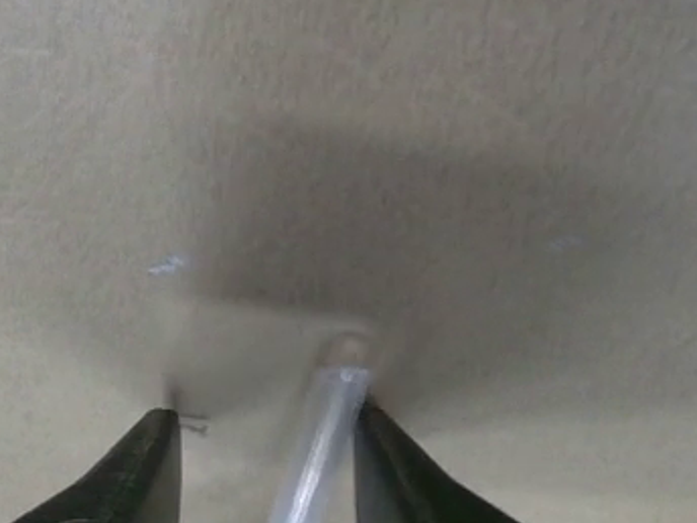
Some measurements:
depth to point (x=349, y=278): 0.126 metres
spatial distance point (x=635, y=132) to point (x=138, y=461): 0.073 metres
point (x=215, y=211) distance from lens: 0.118 metres
point (x=138, y=461) z distance from camera: 0.112 metres
less depth (point (x=161, y=410) vs point (x=635, y=132)): point (x=635, y=132)
point (x=148, y=118) z distance from camera: 0.108 metres
